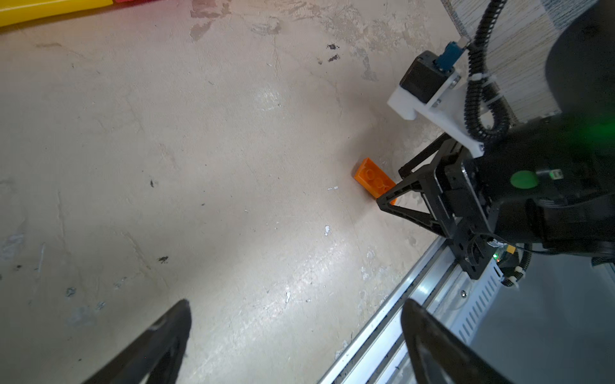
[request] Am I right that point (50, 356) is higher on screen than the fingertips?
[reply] Nope.
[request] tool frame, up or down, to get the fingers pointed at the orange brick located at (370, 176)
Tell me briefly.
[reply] It's down.
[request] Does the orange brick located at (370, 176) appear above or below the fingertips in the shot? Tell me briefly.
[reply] The orange brick located at (370, 176) appears above the fingertips in the shot.
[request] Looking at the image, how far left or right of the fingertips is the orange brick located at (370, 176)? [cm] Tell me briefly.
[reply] About 10.2 cm right, I think.
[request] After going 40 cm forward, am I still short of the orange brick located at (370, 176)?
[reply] Nope.
